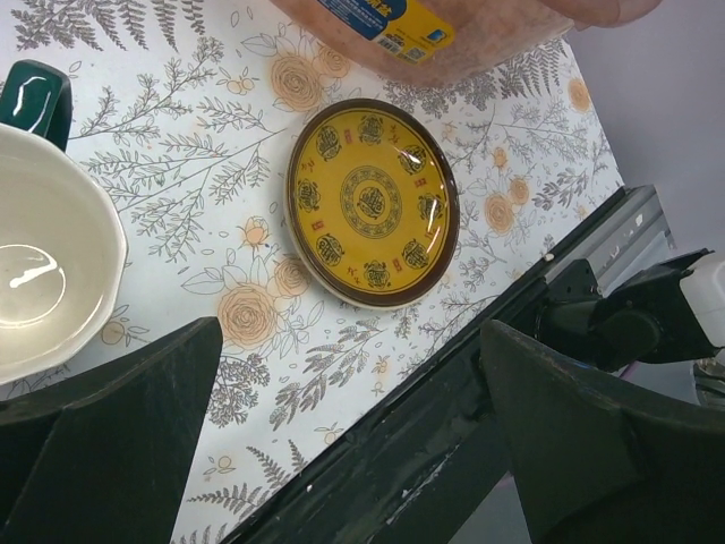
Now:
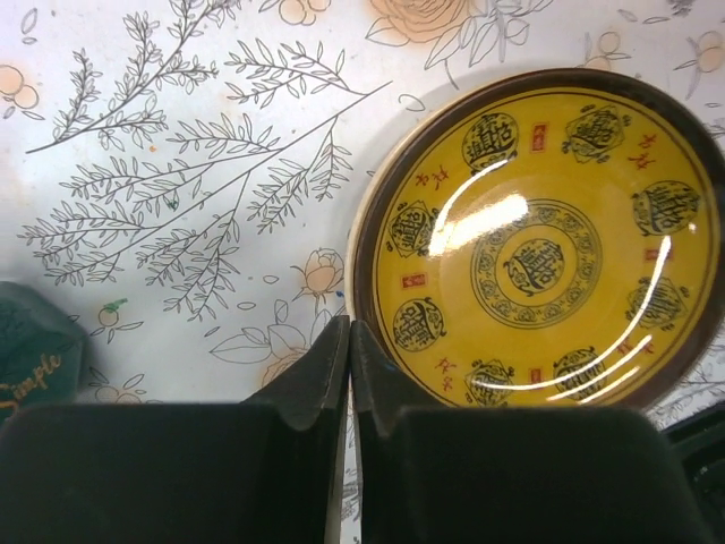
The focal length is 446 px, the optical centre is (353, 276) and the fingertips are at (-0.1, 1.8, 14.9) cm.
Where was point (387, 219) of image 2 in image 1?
[296, 192]
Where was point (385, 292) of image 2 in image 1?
[307, 233]
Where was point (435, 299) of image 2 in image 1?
[332, 233]
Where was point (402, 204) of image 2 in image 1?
[299, 181]
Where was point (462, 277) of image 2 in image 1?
[340, 217]
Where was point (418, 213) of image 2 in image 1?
[307, 186]
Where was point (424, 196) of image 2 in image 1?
[307, 176]
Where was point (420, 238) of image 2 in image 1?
[312, 200]
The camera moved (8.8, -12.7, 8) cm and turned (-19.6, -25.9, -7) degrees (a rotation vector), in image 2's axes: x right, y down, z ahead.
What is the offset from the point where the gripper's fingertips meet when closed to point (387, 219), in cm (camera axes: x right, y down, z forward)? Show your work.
Match in image 1: (296, 192)
Lens distortion: small
Corrected for the turn = (296, 192) rotated by (19.6, 25.9, 7) degrees = (536, 9)
Parallax in y = 9 - 219 = -210 px
Pixels from centre = 9 - 276 = -267 px
Depth = (focal length · move down - pixels from centre · move ahead) / parallax = (446 · (-12.7) - (-267) · 8) / (-210) = (-5664.2 - (-2136)) / (-210) = -3528.2 / (-210) = 16.8 cm
Right of the camera = (x - centre x) · depth / focal length = (387 - 353) · 16.8 / 446 = 1.3 cm
Down from the camera = (y - centre y) · depth / focal length = (219 - 276) · 16.8 / 446 = -2.1 cm
From the fingertips = (right, down, depth) - fingertips = (1.3, -2.1, 16.8) - (-0.1, 1.8, 14.9) = (1.4, -3.9, 1.9) cm
Between the fingers? no
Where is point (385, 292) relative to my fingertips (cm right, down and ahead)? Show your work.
Match in image 1: (307, 233)
Lens distortion: small
Corrected for the turn = (307, 233) rotated by (19.6, 25.9, 7) degrees = (541, 63)
Parallax in y = 63 - 292 = -229 px
Pixels from centre = 63 - 276 = -213 px
Depth = (focal length · move down - pixels from centre · move ahead) / parallax = (446 · (-12.7) - (-213) · 8) / (-229) = (-5664.2 - (-1704)) / (-229) = -3960.2 / (-229) = 17.3 cm
Right of the camera = (x - centre x) · depth / focal length = (385 - 353) · 17.3 / 446 = 1.2 cm
Down from the camera = (y - centre y) · depth / focal length = (292 - 276) · 17.3 / 446 = 0.6 cm
From the fingertips = (right, down, depth) - fingertips = (1.2, 0.6, 17.3) - (-0.1, 1.8, 14.9) = (1.3, -1.2, 2.4) cm
Between the fingers? no
